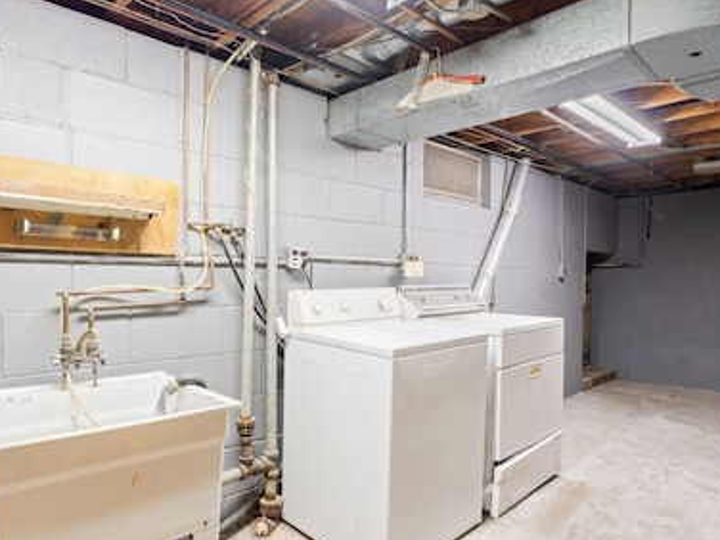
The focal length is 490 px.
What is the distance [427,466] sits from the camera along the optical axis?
2.06 metres

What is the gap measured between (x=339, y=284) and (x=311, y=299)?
39 centimetres

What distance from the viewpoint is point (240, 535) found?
223cm

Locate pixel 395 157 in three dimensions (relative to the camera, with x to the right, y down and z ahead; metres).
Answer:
(0.22, -0.71, 3.16)

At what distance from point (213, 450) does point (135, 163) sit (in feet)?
4.07

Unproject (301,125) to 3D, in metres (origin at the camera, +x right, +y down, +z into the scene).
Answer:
(-0.31, -0.75, 2.60)

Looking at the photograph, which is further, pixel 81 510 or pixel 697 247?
pixel 697 247

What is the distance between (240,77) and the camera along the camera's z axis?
2336 millimetres

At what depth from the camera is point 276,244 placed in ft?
7.97

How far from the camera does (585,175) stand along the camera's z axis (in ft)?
15.9

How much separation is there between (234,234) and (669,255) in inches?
211

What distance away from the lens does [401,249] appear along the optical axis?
10.5 ft

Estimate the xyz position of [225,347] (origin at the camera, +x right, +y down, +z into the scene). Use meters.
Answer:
(-0.64, 0.37, 2.29)

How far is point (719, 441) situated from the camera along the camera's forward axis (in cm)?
375

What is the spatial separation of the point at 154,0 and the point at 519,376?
2.36 m

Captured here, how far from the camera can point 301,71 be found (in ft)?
8.11

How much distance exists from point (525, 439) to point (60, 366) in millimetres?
2273

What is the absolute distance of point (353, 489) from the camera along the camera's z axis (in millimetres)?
2017

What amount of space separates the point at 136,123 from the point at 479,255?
2743 mm

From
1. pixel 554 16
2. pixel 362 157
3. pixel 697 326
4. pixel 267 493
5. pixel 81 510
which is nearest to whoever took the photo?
pixel 81 510

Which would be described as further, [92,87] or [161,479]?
[92,87]

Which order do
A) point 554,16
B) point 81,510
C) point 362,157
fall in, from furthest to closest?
point 362,157
point 554,16
point 81,510

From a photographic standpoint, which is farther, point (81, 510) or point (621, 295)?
point (621, 295)
